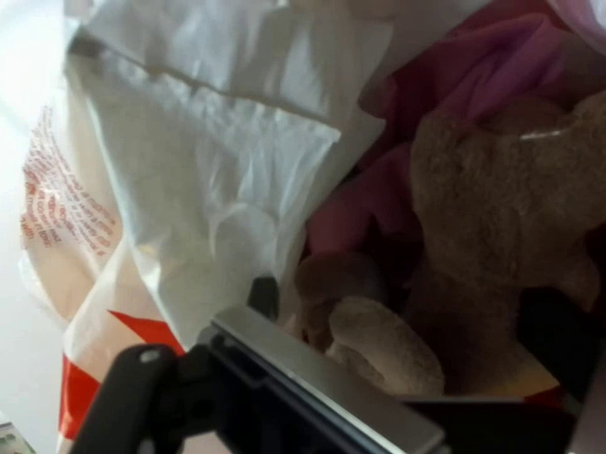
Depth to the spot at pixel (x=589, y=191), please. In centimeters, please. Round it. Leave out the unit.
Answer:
13
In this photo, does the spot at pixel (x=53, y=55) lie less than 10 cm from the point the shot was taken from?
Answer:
No
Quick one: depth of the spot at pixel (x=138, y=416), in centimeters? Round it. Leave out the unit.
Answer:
9
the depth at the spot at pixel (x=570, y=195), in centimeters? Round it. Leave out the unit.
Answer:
13
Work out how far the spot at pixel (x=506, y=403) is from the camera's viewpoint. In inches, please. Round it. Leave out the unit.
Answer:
4
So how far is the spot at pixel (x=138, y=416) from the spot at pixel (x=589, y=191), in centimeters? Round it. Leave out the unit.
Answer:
13
